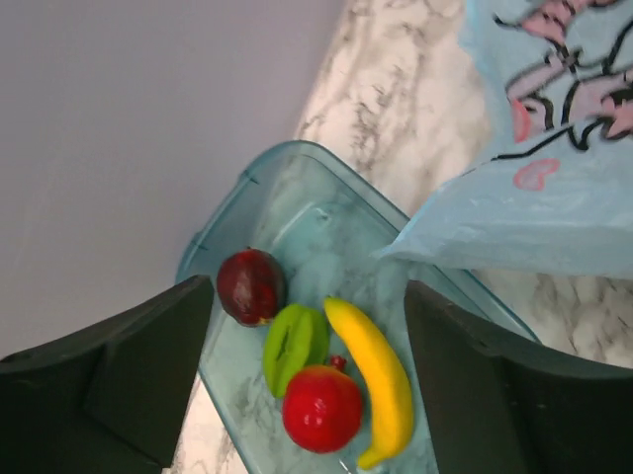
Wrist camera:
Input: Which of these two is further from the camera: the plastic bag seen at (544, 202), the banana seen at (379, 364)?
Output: The banana
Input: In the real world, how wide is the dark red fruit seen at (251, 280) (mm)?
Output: Roughly 74 millimeters
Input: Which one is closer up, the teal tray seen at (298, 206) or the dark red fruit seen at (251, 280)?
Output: The dark red fruit
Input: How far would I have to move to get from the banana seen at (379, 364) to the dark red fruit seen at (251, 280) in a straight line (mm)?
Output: Roughly 155 millimeters
